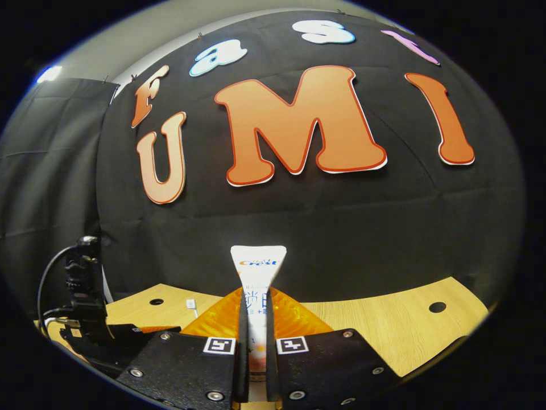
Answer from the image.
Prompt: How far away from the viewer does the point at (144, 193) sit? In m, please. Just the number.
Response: 0.547

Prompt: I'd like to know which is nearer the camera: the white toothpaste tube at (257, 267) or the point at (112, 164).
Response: white toothpaste tube at (257, 267)

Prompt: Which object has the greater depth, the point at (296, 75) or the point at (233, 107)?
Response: point at (233, 107)

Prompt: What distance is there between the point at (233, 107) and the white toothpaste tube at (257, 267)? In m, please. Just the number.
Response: 0.412

